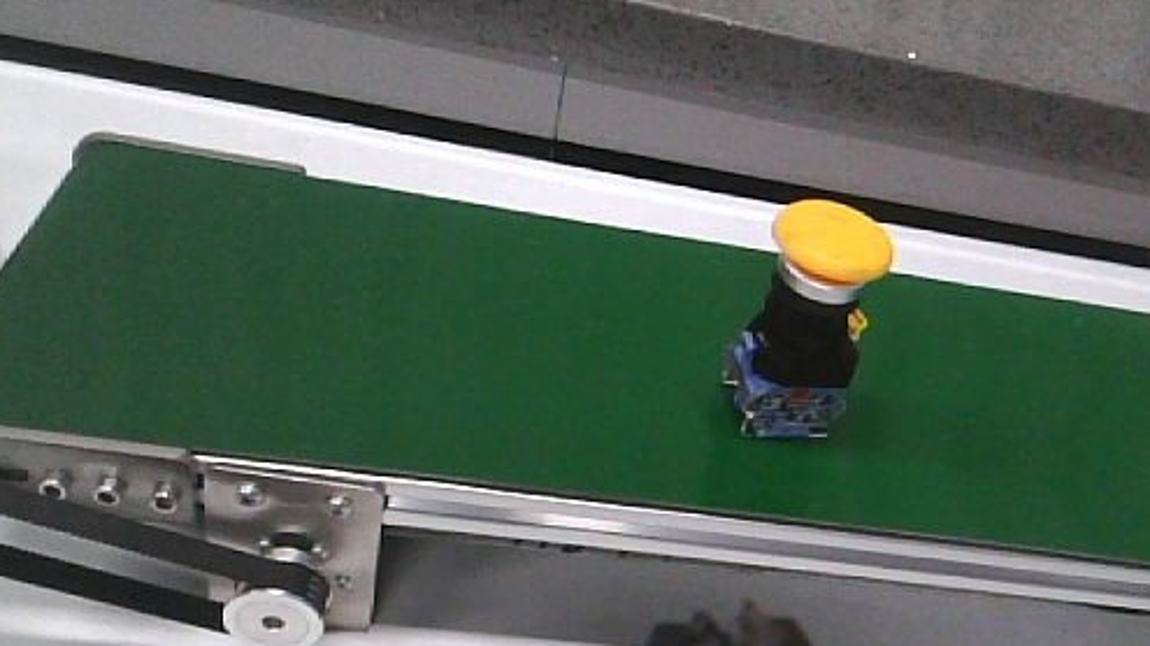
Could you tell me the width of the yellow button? Approx. 3.7 centimeters
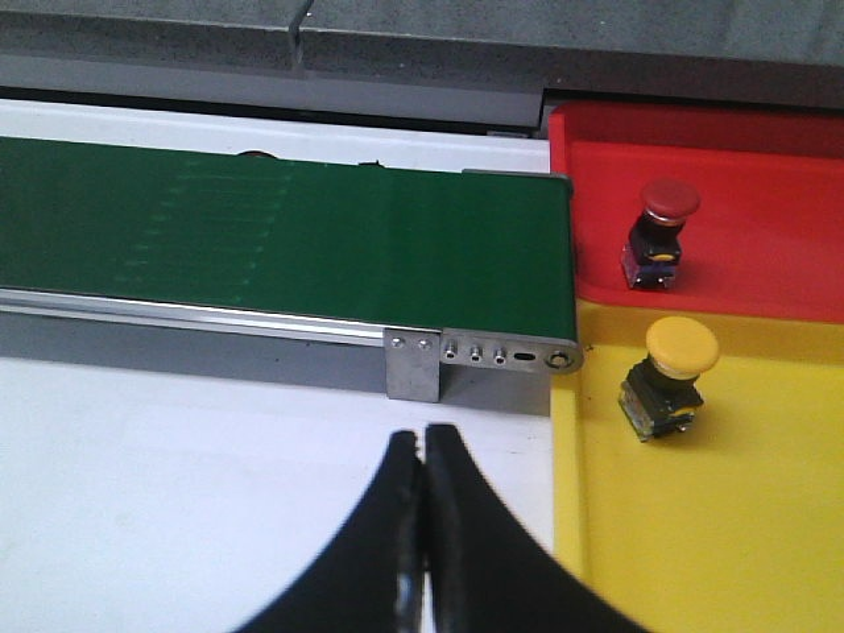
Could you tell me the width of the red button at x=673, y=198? Approx. 3.6 centimeters
